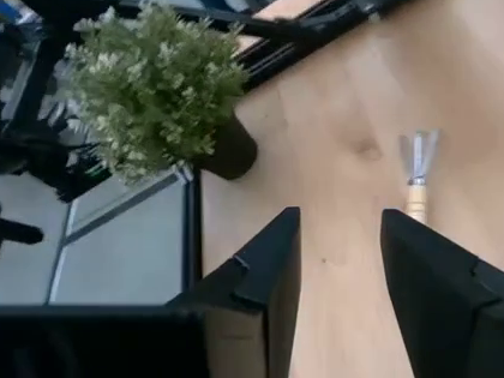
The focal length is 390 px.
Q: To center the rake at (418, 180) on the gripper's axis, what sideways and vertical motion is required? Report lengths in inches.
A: It's 3.3 inches to the right and 3.1 inches down in the gripper's frame.
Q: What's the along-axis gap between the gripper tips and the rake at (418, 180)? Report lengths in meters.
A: 0.216 meters or so.
